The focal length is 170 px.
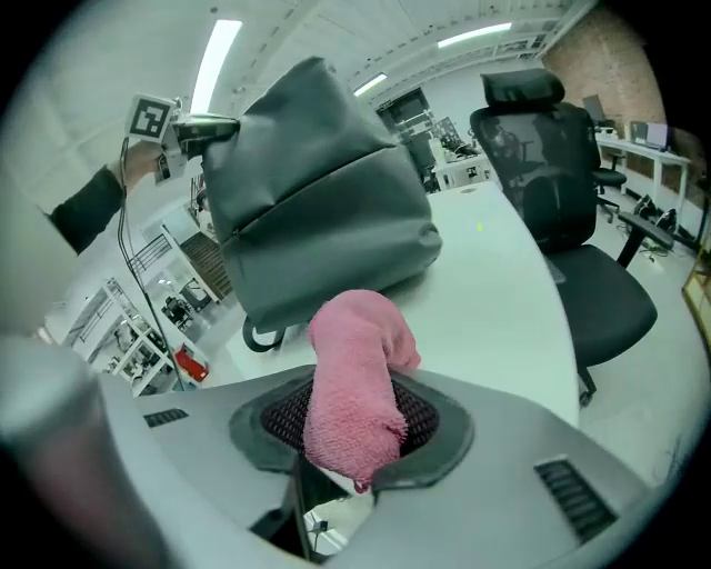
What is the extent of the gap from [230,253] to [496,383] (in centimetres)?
32.7

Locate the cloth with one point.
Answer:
[350, 389]

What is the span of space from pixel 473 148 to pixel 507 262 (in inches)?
69.09

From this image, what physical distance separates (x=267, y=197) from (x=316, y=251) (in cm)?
9.2

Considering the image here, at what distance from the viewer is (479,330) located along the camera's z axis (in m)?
0.147

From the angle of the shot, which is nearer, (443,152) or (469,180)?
(443,152)

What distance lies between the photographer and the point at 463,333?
0.154 metres

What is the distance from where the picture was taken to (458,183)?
2061 millimetres

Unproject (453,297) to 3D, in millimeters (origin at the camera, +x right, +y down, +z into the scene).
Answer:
(130, 19, 196)

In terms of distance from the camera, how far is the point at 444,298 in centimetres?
20.2

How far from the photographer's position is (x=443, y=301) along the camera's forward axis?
7.82 inches

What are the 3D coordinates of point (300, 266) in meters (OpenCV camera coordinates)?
(-0.063, -0.020, 0.200)

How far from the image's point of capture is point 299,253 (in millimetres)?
200

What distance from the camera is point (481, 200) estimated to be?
369 millimetres

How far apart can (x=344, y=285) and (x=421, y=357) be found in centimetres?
11.9

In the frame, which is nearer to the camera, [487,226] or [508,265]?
[508,265]

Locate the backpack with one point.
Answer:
[311,189]

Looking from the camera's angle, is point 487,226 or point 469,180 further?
point 469,180

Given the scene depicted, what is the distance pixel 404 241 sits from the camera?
194mm
